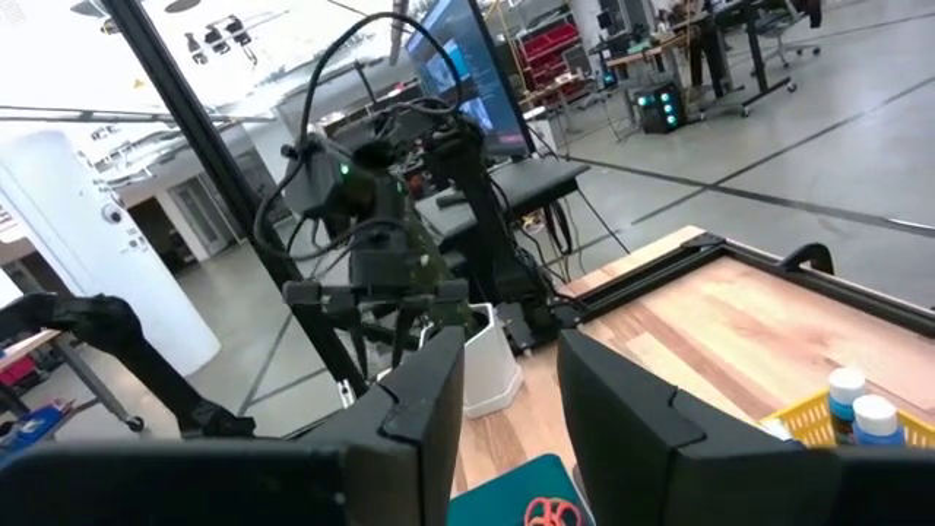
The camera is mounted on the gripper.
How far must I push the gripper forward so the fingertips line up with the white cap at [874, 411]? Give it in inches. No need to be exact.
9
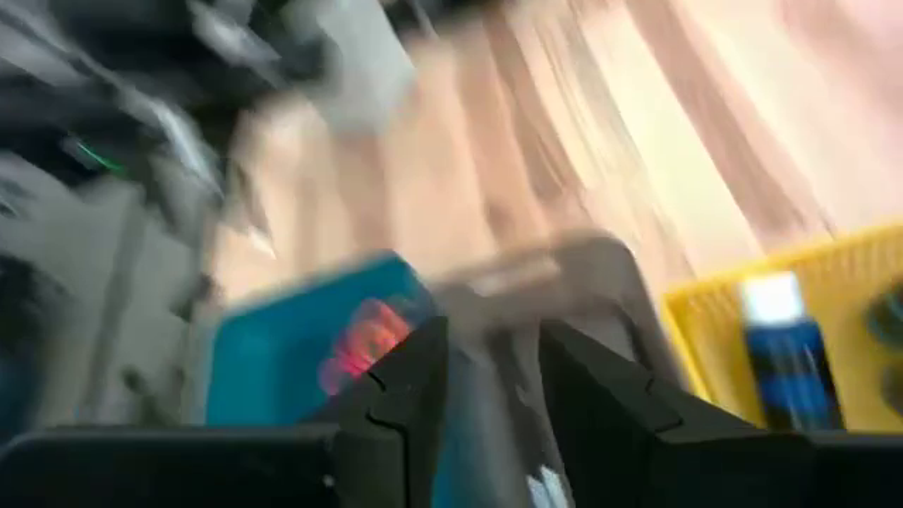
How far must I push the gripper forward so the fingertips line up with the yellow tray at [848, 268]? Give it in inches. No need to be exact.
5
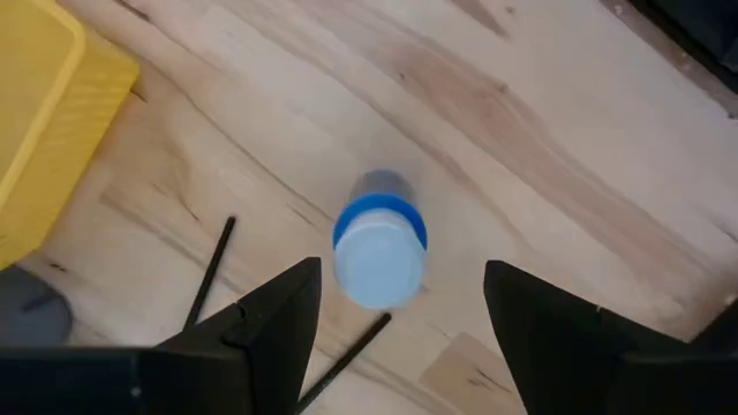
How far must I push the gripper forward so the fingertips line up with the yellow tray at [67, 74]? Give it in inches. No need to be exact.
2
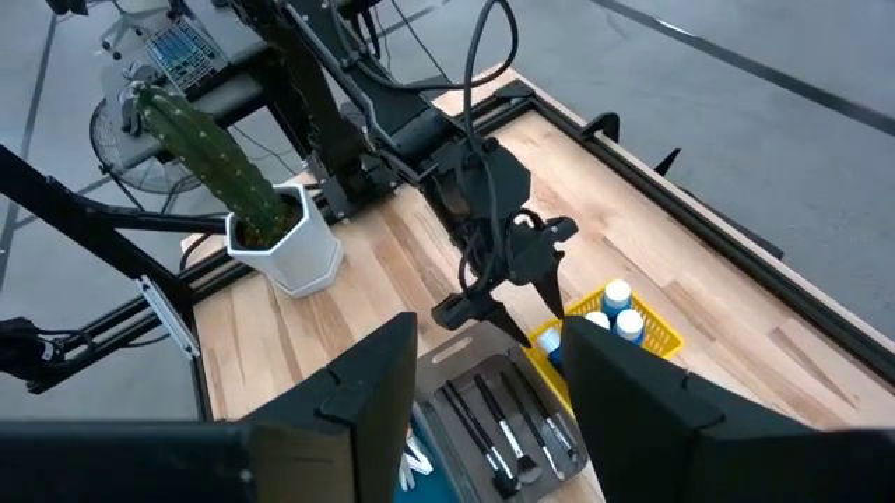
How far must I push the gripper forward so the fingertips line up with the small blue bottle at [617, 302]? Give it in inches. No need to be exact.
14
